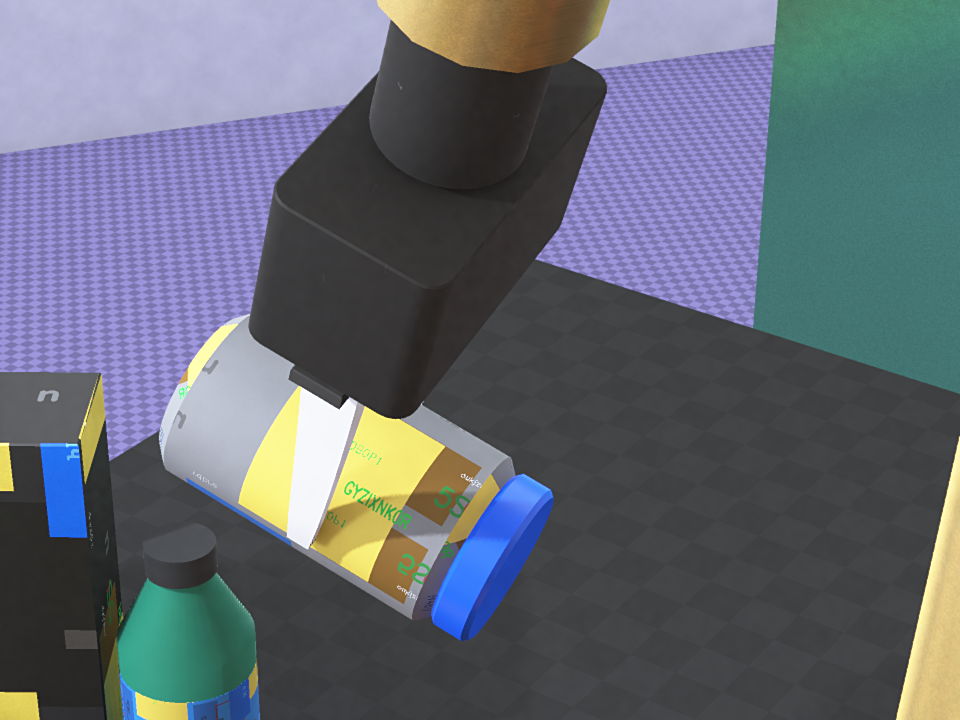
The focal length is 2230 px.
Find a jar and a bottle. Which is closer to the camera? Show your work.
Jar: pixel (390, 498), depth ≈ 74.9 cm
Bottle: pixel (186, 635), depth ≈ 91.3 cm
Compare the depths: 74.9 < 91.3
Closer: jar
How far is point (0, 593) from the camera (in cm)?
91.1
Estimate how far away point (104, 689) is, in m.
0.942
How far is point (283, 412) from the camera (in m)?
0.758
